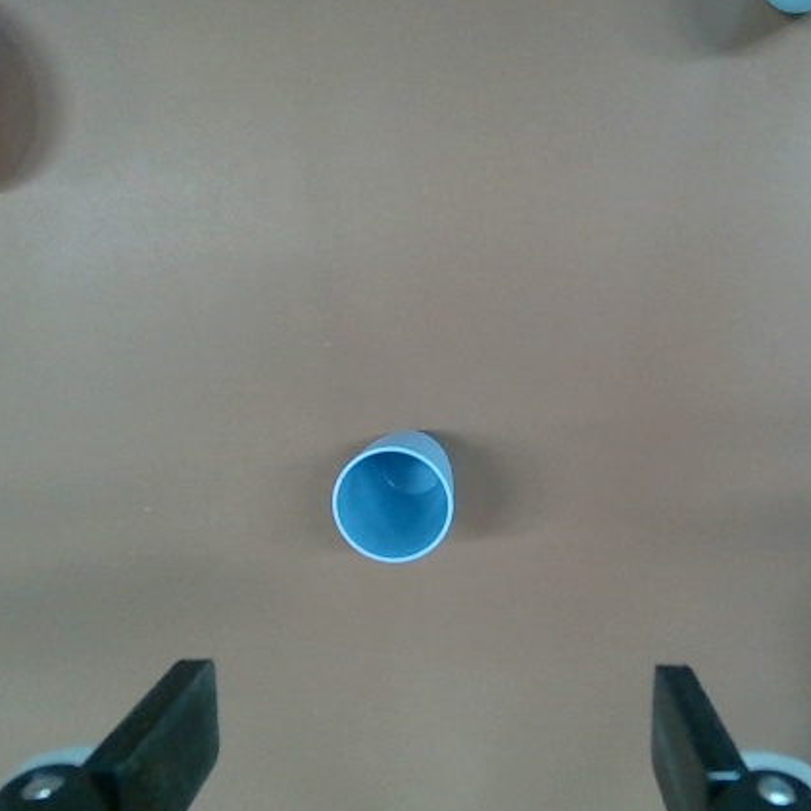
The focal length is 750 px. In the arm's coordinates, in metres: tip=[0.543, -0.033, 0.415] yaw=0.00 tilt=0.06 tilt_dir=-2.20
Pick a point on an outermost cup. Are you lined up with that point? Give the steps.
Outermost cup: pixel (394, 504)
Going straight down, the gripper lands at: (489, 401)
Offset right in the image ≈ -0.073 m
Offset up in the image ≈ -0.076 m
Image right, in the arm's axes = (cos(yaw), sin(yaw)) = (cos(0.00), sin(0.00)) = (1.000, 0.000)
Image up, in the arm's axes = (-sin(yaw), cos(yaw)) = (0.000, 1.000)
Move = offset right × image right + offset up × image up = -0.073 × (1.000, 0.000) + (-0.076) × (0.000, 1.000) = (-0.073, -0.076) m
Goal = tip + move = (0.543, -0.033) + (-0.073, -0.076) = (0.470, -0.109) m
Length of the move = √((-0.073)² + (-0.076)²) = 0.105 m
Lined up (within 0.02 m)? 0.105 ≥ 0.02, so no
